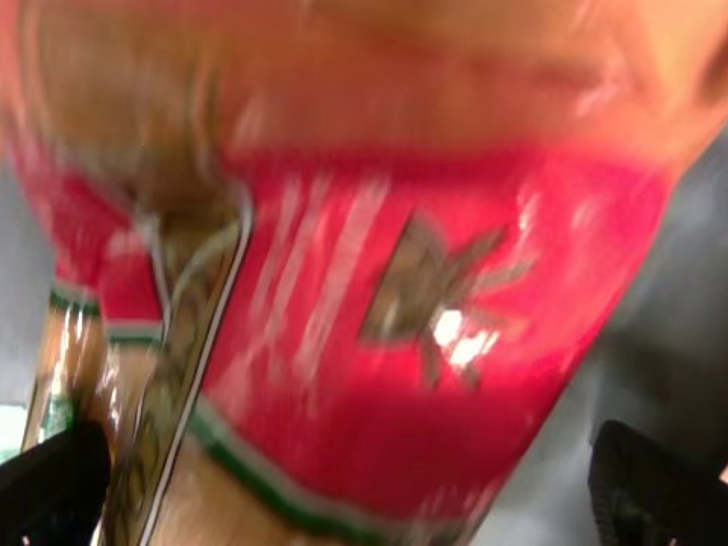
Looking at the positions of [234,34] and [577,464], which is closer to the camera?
[234,34]

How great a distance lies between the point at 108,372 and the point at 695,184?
10.5 centimetres

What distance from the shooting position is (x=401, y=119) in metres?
0.075

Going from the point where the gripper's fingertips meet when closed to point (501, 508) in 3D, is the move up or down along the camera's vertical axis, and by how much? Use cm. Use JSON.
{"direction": "down", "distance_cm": 1.8}

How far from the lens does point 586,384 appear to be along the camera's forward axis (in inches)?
3.86

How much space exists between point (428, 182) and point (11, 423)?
0.089m

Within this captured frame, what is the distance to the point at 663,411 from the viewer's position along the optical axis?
95 mm

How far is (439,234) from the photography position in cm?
7.8

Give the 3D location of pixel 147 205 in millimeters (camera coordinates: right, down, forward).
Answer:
(-35, -11, 79)

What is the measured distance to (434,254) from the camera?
7.9 cm

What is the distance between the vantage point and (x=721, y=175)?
3.28 inches

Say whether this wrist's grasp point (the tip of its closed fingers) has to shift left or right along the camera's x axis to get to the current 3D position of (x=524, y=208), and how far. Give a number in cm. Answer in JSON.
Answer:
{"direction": "right", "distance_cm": 3.1}

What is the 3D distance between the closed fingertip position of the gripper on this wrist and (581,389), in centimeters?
5.0

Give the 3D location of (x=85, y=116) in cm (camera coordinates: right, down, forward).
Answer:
(-4.3, -2.4, 7.3)

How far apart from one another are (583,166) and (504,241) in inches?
0.67

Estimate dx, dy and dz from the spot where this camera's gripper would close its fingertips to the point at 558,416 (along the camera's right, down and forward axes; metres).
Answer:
(0.045, -0.005, 0.006)

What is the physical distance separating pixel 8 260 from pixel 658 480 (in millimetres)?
108

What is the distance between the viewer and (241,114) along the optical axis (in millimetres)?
75

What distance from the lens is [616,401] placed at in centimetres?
9.8

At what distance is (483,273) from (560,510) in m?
0.062

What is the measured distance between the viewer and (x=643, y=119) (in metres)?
0.078

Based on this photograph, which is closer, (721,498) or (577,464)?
(721,498)

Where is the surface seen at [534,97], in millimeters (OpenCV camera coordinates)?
(26, -26, 75)
